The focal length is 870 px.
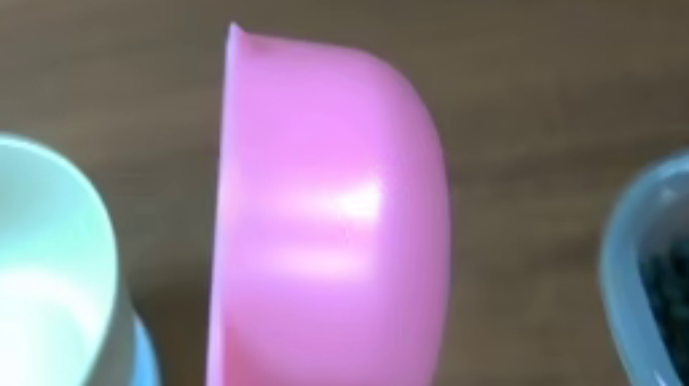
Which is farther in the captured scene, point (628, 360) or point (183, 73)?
point (183, 73)

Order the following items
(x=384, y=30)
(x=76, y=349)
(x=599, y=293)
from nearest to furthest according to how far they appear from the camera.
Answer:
(x=76, y=349) < (x=599, y=293) < (x=384, y=30)

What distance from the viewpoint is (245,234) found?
0.10m

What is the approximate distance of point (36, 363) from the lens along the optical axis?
0.34 m

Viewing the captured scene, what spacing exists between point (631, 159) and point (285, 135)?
328 millimetres

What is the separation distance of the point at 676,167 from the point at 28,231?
24.4 cm

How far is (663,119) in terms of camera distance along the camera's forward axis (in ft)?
1.36

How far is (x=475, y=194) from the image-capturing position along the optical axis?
1.330ft

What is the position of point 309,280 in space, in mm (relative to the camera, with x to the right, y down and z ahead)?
(-4, 10, 99)

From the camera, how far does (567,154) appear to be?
411mm

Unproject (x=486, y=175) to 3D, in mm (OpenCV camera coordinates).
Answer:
(64, -8, 411)

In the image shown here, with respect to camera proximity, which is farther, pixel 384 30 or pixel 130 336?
pixel 384 30

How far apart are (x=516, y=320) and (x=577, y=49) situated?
15.5cm

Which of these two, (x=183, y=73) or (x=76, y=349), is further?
(x=183, y=73)

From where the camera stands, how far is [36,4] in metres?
0.56

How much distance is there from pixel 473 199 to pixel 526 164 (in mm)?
30

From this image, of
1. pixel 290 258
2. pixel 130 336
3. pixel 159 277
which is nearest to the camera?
pixel 290 258

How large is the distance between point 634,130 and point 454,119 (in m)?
0.08

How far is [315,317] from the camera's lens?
99 mm

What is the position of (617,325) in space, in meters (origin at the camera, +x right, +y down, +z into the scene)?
(0.083, 0.041, 0.281)

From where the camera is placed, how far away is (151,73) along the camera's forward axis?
19.38 inches

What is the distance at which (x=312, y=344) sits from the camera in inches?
3.90
